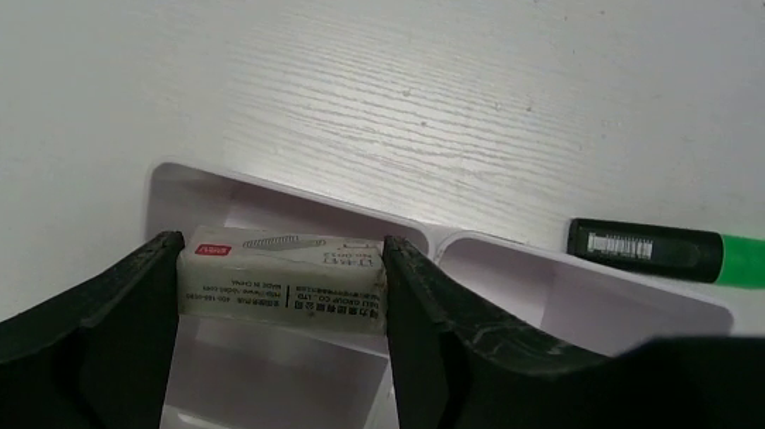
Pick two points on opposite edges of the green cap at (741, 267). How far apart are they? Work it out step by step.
Actual size ≈ 2.5 cm
Endpoints: (739, 287), (744, 239)
Size in pixels = √((744 − 739)² + (287 − 239)²) = 48 px
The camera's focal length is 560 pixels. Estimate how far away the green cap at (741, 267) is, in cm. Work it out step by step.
Distance = focal length × actual size / size in pixels = 560 × 2.5 / 48 = 29.2 cm
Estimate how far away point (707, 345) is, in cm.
3.3
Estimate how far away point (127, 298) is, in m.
0.100
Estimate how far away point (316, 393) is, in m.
0.285
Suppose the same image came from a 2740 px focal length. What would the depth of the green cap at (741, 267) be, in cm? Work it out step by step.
Distance = focal length × actual size / size in pixels = 2740 × 2.5 / 48 = 142.7 cm
